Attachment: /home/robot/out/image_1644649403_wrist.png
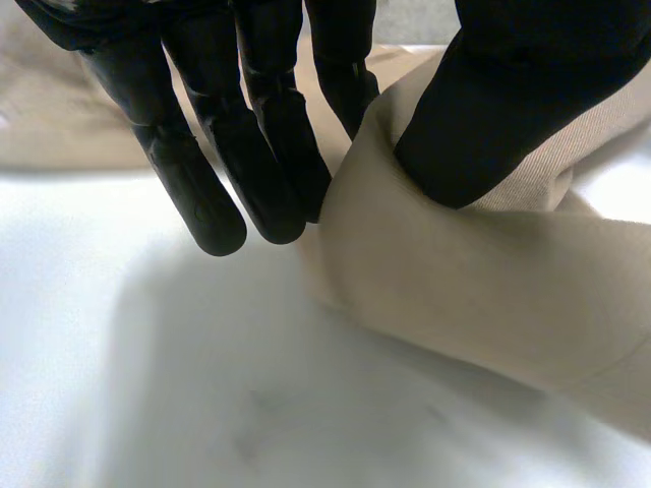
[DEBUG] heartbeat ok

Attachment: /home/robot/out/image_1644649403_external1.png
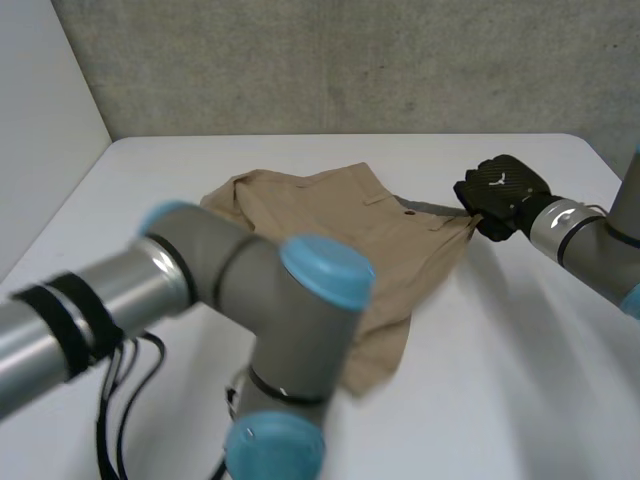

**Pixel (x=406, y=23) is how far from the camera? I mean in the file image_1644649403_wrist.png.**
Seen from the camera, pixel (x=406, y=23) lies at a depth of 69 cm.

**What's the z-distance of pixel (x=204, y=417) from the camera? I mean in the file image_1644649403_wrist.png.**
Pixel (x=204, y=417) is at a depth of 20 cm.

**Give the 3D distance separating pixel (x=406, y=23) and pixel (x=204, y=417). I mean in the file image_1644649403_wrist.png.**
Going straight from pixel (x=406, y=23) to pixel (x=204, y=417) covers 71 cm.

